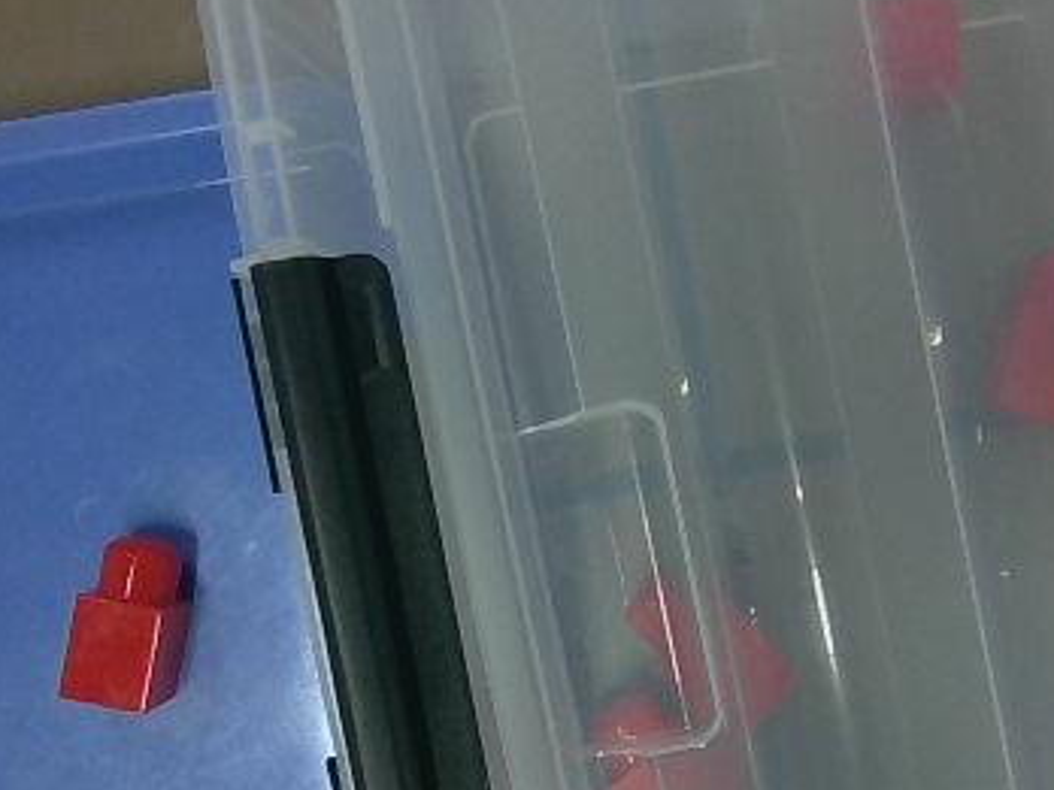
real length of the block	0.062 metres
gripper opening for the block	0.038 metres
